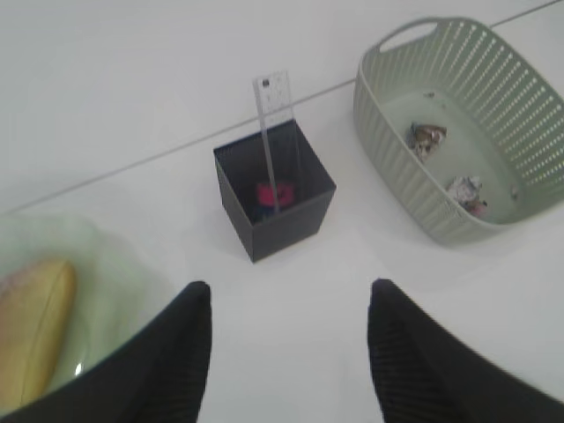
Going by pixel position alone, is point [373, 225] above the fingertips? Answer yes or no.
yes
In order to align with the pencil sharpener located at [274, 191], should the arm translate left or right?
left
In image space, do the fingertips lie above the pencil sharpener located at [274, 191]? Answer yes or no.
no
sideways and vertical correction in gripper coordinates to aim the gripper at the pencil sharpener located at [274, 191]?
1.1 cm to the left, 5.6 cm down
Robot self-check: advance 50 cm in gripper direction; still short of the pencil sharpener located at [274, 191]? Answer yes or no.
no
